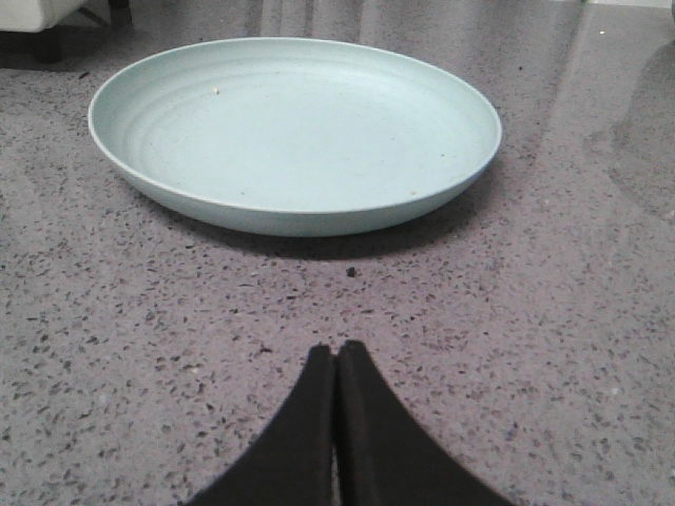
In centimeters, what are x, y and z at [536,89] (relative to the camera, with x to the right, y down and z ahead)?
(14.8, -11.1, 38.3)

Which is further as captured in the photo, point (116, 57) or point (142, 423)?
point (116, 57)

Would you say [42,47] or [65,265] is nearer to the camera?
[65,265]

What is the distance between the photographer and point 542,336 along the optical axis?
184 millimetres

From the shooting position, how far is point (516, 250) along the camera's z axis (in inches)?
8.81

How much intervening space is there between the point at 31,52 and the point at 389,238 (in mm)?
286

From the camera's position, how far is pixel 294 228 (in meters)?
0.196

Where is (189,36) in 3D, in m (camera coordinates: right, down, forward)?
(-0.116, -0.164, 0.418)

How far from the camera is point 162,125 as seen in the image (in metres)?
0.280

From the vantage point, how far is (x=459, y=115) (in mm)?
295

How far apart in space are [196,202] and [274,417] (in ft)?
0.405

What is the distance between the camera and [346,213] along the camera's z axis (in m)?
0.191

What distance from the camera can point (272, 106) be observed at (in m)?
0.312

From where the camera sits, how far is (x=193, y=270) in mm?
198

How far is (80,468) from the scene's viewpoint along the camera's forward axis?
135mm

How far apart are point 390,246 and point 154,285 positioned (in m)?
0.095

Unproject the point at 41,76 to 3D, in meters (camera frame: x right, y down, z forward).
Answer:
(-0.185, -0.104, 0.331)

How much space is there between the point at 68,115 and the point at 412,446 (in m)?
0.288

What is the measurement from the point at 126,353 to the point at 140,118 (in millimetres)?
154

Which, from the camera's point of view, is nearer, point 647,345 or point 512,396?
point 512,396

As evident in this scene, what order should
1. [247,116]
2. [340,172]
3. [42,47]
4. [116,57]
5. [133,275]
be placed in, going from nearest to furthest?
[133,275], [340,172], [247,116], [42,47], [116,57]

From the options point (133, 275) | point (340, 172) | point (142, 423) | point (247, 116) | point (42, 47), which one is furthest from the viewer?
point (42, 47)

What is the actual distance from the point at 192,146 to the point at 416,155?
0.117 m
